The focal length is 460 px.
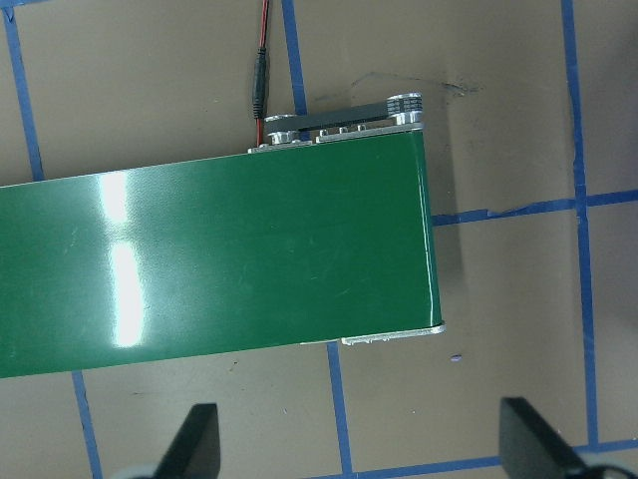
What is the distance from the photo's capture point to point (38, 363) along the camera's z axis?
365 mm

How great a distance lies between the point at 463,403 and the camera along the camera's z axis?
438 mm

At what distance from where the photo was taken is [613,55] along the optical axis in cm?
39.7

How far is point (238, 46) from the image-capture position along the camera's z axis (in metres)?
0.399

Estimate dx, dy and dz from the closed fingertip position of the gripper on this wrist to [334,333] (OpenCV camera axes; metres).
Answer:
(-0.003, 0.016, 0.200)

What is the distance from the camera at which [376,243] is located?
1.158ft

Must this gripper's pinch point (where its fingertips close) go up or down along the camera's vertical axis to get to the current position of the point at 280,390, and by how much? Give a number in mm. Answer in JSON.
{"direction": "down", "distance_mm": 87}

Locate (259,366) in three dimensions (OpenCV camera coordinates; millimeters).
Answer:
(-62, 123, 436)

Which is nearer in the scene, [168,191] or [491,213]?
[168,191]

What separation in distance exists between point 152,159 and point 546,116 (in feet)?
1.154

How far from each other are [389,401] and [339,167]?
0.234 metres

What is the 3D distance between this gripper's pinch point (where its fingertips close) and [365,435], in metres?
0.314

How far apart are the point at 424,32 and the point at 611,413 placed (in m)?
0.396

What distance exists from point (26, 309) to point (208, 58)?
10.02 inches

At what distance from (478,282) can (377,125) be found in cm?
17.7

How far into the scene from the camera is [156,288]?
359mm

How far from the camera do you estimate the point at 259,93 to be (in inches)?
15.60

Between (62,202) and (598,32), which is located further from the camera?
(598,32)

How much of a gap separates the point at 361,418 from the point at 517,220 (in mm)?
236

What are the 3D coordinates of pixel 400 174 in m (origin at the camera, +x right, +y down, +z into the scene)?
(0.057, -0.047, 0.347)

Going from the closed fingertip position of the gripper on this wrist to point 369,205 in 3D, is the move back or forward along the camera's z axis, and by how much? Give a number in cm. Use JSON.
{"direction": "forward", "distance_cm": 19.0}

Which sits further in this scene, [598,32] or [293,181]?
[598,32]

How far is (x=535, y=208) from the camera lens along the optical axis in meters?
0.415

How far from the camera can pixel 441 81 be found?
1.318 ft

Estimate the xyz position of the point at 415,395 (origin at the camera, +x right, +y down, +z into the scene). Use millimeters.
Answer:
(86, 151, 438)
